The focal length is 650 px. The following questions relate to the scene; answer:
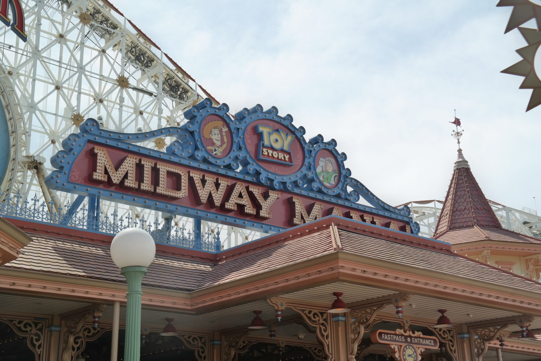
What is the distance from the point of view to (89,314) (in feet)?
31.2

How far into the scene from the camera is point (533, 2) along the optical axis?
2.73 m

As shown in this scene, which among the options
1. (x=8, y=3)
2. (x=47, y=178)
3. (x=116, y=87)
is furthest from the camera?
(x=116, y=87)

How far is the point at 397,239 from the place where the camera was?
11.2m

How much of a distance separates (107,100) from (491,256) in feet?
49.0

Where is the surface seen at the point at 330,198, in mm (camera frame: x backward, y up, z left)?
(-15836, -432, -1442)

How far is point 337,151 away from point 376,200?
5.64ft

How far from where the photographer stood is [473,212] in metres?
19.7

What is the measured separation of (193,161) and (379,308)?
557 centimetres

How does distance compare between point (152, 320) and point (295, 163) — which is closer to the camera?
point (152, 320)

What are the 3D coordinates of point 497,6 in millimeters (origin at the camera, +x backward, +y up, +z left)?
(-2887, 767, -1002)

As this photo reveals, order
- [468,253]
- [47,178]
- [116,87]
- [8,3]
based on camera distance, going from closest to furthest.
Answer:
1. [47,178]
2. [8,3]
3. [468,253]
4. [116,87]

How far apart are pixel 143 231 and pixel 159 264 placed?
5.72 m

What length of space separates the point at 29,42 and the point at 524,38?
75.2ft

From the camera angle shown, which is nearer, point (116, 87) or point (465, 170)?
point (465, 170)

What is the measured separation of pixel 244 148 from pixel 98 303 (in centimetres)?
598

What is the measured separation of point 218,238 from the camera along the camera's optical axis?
12758 mm

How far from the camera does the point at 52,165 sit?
11.6 m

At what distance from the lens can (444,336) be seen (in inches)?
451

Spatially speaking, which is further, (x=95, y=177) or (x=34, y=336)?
(x=95, y=177)

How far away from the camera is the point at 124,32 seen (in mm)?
24703

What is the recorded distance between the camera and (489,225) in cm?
1945

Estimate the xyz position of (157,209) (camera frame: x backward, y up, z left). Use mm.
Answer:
(-12758, -570, 2197)
